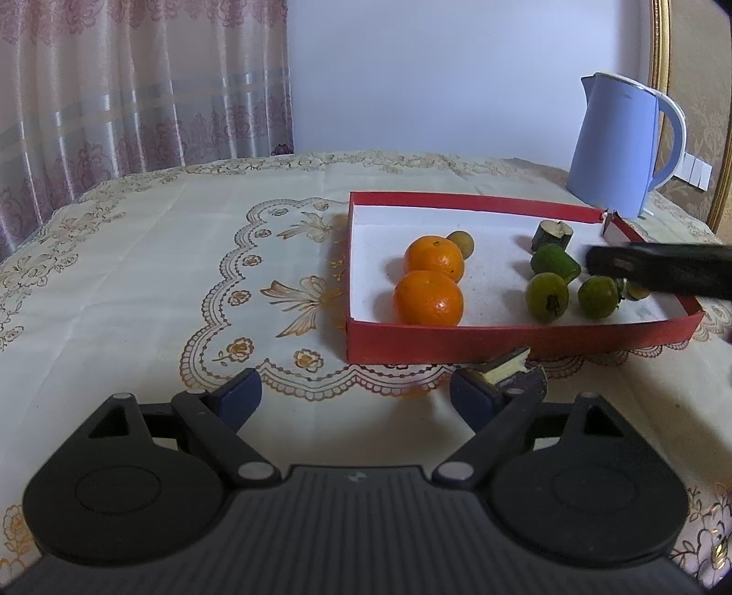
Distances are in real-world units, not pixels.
line length point x=349, y=554 to point x=235, y=337	185 mm.
Euclidean point x=564, y=348–point x=259, y=204	344 mm.
point x=252, y=221 to point x=342, y=382 dist	227 mm.
point x=349, y=554 compared to point x=235, y=337, nearer	Point x=349, y=554.
depth reading for point x=252, y=221	344 mm.
sensor-to-point x=259, y=204 distance	382 mm.
